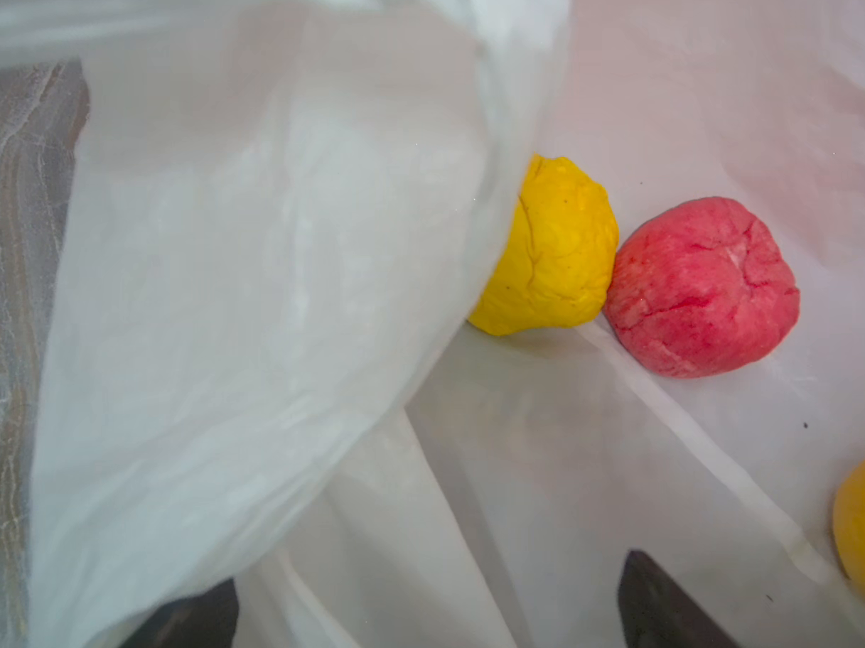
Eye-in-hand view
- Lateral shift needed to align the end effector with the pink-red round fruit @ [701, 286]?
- Taken left-right from the claw, the pink-red round fruit @ [701, 286] is located 4.4in right.
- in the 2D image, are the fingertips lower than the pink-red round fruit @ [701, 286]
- Yes.
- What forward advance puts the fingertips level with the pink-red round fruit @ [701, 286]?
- Projected onto the approach axis, the distance from the fingertips to the pink-red round fruit @ [701, 286] comes to 4.3in.
